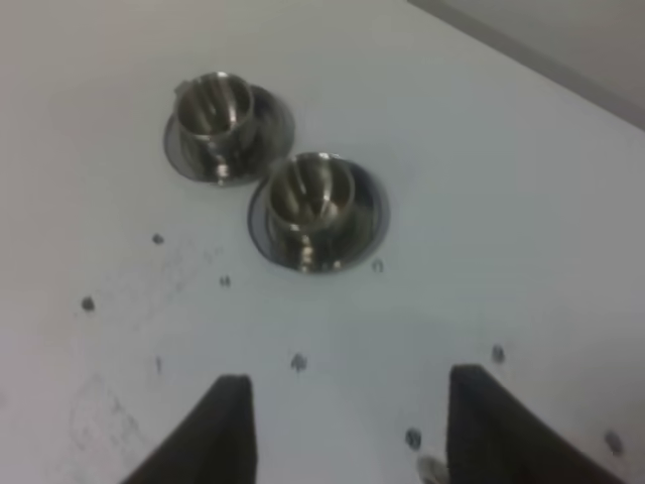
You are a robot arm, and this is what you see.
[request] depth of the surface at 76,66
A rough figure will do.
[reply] 21 in
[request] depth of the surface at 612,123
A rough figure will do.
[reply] 18 in
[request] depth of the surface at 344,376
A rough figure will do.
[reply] 15 in
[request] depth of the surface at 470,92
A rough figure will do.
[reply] 19 in
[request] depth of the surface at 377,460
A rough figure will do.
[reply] 14 in
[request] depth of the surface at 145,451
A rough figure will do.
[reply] 15 in
